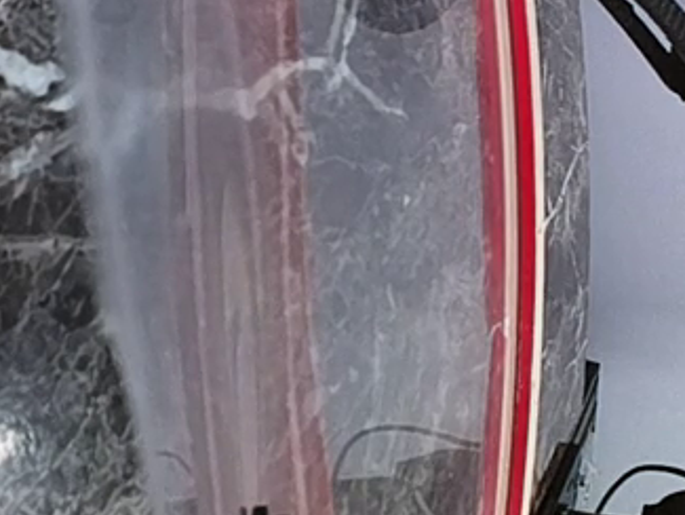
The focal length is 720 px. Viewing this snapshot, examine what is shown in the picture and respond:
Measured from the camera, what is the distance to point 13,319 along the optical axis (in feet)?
0.353

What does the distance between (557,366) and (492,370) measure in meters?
0.174

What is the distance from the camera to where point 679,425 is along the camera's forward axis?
659 mm

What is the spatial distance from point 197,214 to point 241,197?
1.5cm

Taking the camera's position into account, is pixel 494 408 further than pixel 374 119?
Yes

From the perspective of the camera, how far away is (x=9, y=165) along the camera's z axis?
103 millimetres

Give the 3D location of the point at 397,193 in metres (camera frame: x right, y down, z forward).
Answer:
(0.017, -0.020, 0.228)

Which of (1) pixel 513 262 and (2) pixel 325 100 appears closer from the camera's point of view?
(2) pixel 325 100

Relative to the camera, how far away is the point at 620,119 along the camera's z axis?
0.597m

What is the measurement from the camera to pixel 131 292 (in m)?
0.130

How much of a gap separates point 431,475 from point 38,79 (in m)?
0.227

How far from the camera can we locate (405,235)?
236 mm

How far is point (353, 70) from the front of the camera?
7.73 inches

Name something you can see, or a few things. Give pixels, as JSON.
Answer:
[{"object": "clear pane", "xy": [270, 182]}]

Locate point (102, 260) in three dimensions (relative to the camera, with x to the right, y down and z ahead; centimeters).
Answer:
(-4.2, 0.1, 12.3)

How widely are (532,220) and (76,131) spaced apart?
259mm

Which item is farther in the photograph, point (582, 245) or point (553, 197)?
point (582, 245)

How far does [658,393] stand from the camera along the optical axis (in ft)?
2.167
